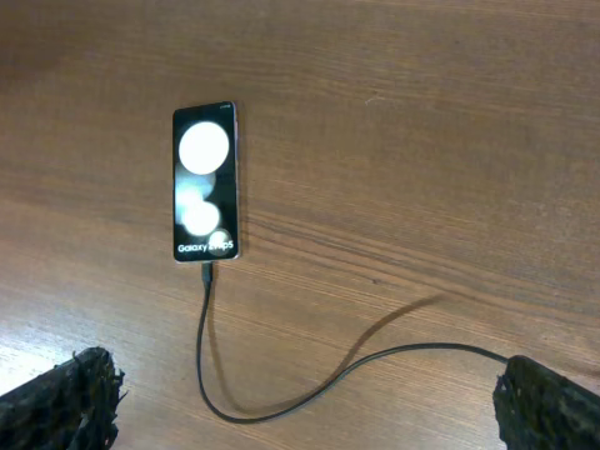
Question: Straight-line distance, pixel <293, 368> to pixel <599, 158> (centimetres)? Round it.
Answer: 33 cm.

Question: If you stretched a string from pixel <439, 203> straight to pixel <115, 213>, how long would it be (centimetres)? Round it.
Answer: 34 cm.

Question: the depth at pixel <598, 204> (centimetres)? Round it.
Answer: 34 cm.

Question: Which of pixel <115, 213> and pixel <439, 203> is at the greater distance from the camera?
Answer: Pixel <115, 213>.

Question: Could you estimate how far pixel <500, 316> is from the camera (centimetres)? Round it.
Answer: 34 cm.

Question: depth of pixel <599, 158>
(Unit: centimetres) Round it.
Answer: 34 cm.

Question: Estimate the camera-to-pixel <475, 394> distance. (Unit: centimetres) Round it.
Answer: 34 cm.

